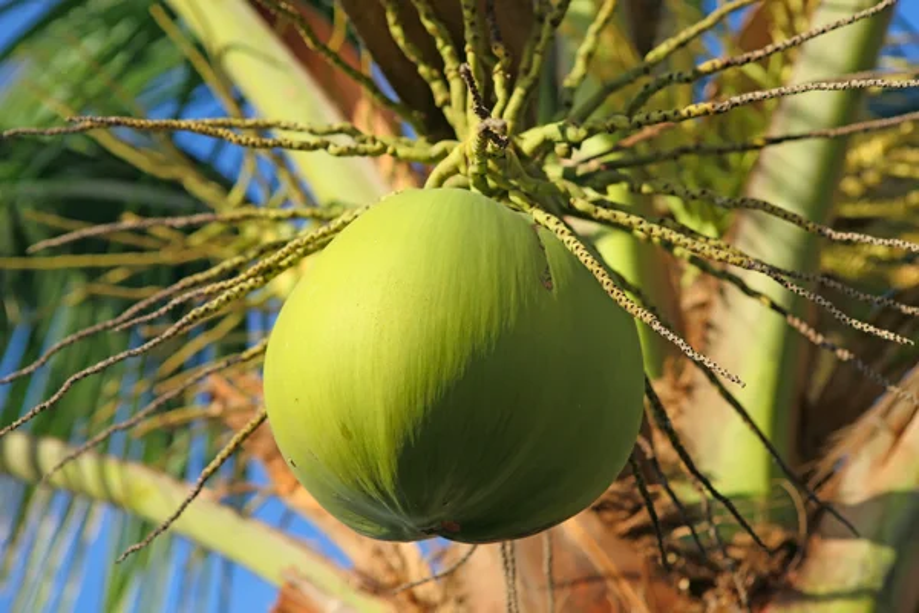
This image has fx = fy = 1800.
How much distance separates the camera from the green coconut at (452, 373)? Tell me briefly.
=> About 92.6 cm.
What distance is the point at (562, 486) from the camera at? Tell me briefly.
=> 98.1 cm, roughly.
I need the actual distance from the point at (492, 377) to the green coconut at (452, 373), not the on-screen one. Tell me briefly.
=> They're about 2.1 cm apart.
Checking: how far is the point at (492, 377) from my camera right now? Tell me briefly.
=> About 93.1 cm.
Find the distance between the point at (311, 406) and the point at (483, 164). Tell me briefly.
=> approx 17.8 cm
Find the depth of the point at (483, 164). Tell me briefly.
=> Estimated at 103.2 cm.
